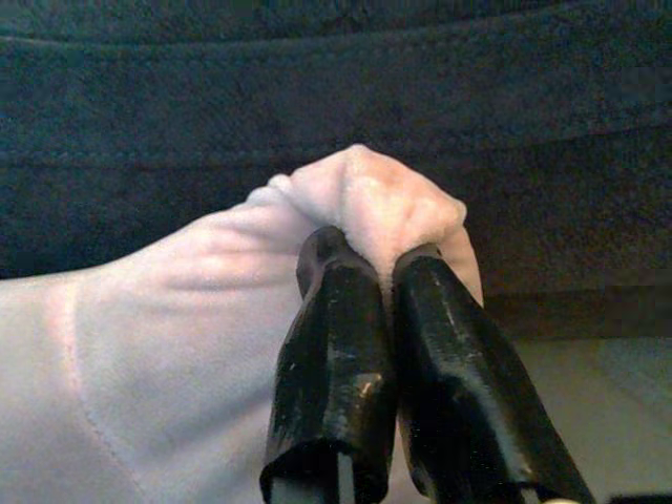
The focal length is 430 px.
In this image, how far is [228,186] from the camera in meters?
0.15

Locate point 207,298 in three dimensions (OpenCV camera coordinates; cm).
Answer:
(-3.2, 1.2, 10.8)

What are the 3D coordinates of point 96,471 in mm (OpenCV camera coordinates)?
(-58, 54, 103)

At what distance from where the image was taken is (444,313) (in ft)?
0.21

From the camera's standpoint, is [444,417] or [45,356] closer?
[444,417]

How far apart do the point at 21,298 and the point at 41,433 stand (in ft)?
0.13

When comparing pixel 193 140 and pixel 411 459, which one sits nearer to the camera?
pixel 411 459

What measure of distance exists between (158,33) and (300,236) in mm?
79

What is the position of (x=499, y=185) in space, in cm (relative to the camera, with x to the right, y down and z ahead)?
(5.9, -2.3, 14.9)

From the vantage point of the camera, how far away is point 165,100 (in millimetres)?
136

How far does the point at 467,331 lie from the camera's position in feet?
0.20

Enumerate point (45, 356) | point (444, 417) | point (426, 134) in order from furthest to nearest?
point (426, 134)
point (45, 356)
point (444, 417)

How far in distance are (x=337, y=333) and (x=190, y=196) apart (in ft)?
0.37

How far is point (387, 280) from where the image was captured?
0.250 feet

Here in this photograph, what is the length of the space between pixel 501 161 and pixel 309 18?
0.08 meters

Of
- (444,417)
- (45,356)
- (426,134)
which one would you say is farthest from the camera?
(426,134)

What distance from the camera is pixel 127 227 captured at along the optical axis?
0.17 metres

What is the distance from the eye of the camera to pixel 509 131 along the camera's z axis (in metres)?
0.14

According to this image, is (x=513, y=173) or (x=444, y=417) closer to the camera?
(x=444, y=417)

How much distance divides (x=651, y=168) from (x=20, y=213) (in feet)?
0.79

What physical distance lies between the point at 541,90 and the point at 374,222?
0.08 meters

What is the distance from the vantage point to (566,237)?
0.17 meters

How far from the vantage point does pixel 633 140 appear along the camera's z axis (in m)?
0.14
